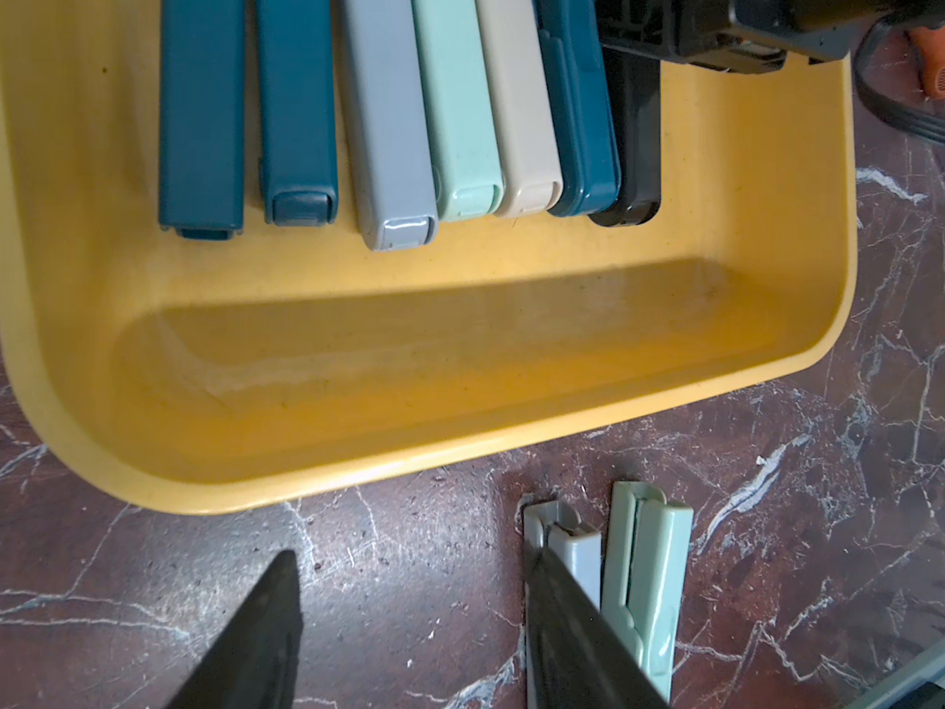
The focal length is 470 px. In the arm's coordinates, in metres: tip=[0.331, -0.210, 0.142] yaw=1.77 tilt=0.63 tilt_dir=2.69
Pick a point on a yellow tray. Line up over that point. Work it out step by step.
Yellow tray: at (276, 364)
Where the gripper would land: (344, 482)
Gap right in the picture ≈ -0.011 m
Gap up in the picture ≈ 0.027 m
Picture right, in the arm's axes = (cos(yaw), sin(yaw)) = (cos(1.77), sin(1.77)) = (-0.198, 0.980)
Picture up, in the arm's axes = (-sin(yaw), cos(yaw)) = (-0.980, -0.198)
Move = gap right · picture right + gap up · picture up = -0.011 · (-0.198, 0.980) + 0.027 · (-0.980, -0.198) = (-0.024, -0.016) m
Target = tip + move = (0.331, -0.210) + (-0.024, -0.016) = (0.307, -0.226) m
Length of the move = √((-0.024)² + (-0.016)²) = 0.029 m
Lined up already (within 0.02 m)? 0.029 ≥ 0.02, so no
